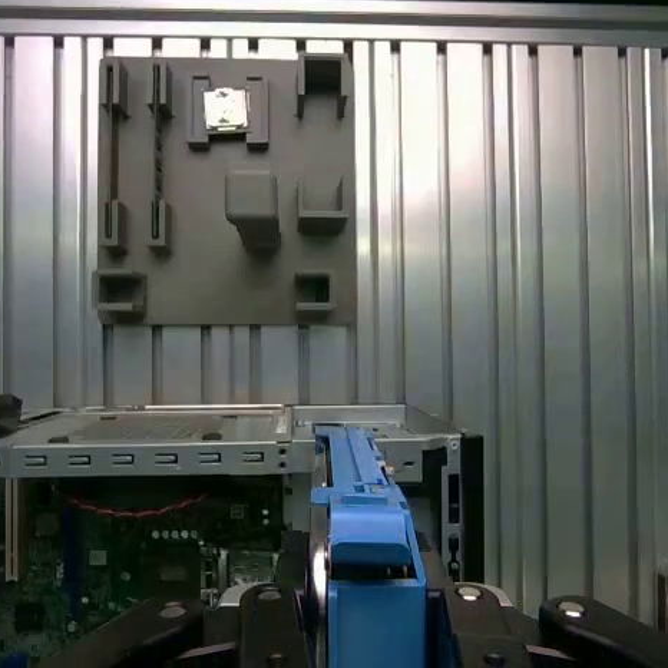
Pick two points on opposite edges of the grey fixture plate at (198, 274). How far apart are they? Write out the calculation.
Physical size ≈ 21.5 cm
Edge pixels: (221, 59), (225, 322)
Size in the image = √((225 - 221)² + (322 - 59)²) = 263 px
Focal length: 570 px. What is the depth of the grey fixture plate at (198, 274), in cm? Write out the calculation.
Distance = focal length · physical size / size in the image = 570 · 21.5 / 263 = 46.6 cm
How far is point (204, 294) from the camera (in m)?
0.460
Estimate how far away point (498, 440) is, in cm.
47.7
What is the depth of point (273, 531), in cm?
44.6
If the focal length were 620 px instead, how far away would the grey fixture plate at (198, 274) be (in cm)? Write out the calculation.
Distance = focal length · physical size / size in the image = 620 · 21.5 / 263 = 50.7 cm
